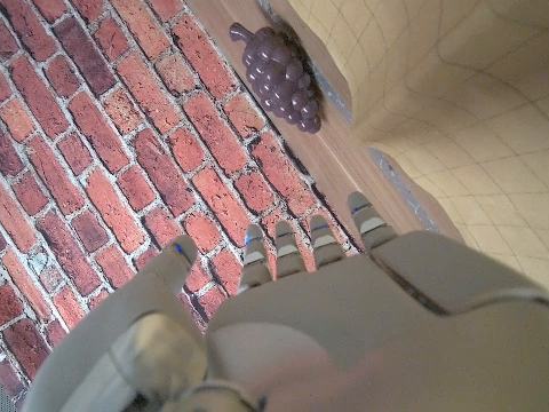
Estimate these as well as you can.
### Along the viewing direction, how far away is the surface at (415, 23) (mm)? Leave out the unit.
134

### What's the 3D distance the surface at (249, 139) to the surface at (503, 23) (mm)? Leave out the unit.
469

### distance from camera to the surface at (212, 112) (mm)? Leave out the unit.
538

### Straight-line distance, the surface at (415, 23) to the surface at (52, 279) (mm)? Leave out the unit.
725

### At what distance from the camera does the surface at (478, 133) appear (mm)? Leave out the unit.
154

### Which is nearer to the camera, would you say: the surface at (249, 139) or the surface at (503, 23)?
surface at (503, 23)

### Estimate how far from the lens the surface at (52, 279) is. [mm] Leave out the unit.
521

### What distance is the surface at (117, 115) from the camera at (mm)? Leave out the unit.
529

